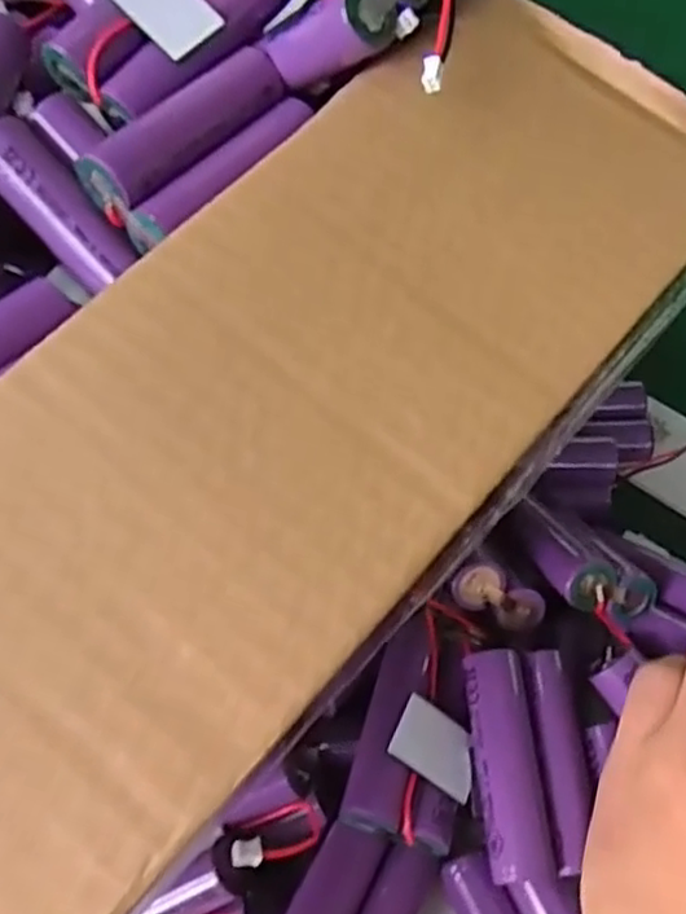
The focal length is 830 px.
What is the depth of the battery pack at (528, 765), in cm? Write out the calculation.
Edge pixels: (509, 648), (535, 876)
Real span ≈ 6.9 cm
Span in the image = √((535 - 509)² + (876 - 648)²) = 229 px
Distance from the camera = focal length · real span / span in the image = 830 · 6.9 / 229 = 25.0 cm
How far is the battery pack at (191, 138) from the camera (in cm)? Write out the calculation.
Edge pixels: (104, 212), (278, 71)
Real span ≈ 6.3 cm
Span in the image = √((278 - 104)² + (212 - 71)²) = 224 px
Distance from the camera = focal length · real span / span in the image = 830 · 6.3 / 224 = 23.3 cm
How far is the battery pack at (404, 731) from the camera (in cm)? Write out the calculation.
Edge pixels: (428, 608), (362, 834)
Real span ≈ 7.4 cm
Span in the image = √((428 - 362)² + (834 - 608)²) = 235 px
Distance from the camera = focal length · real span / span in the image = 830 · 7.4 / 235 = 26.1 cm
